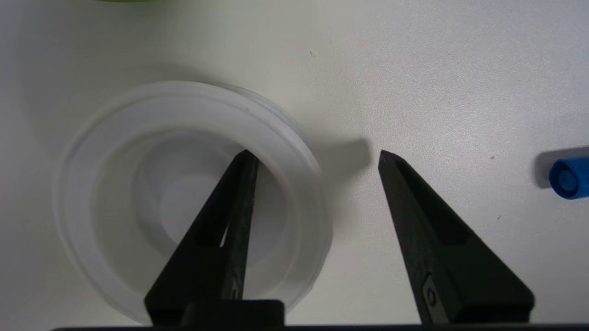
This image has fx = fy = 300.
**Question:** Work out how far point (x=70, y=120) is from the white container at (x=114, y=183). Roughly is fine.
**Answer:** About 4 centimetres

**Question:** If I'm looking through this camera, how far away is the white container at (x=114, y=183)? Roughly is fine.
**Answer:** About 12 centimetres

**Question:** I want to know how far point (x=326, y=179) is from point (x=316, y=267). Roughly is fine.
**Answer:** About 4 centimetres

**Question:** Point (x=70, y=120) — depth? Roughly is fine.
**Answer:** About 13 centimetres

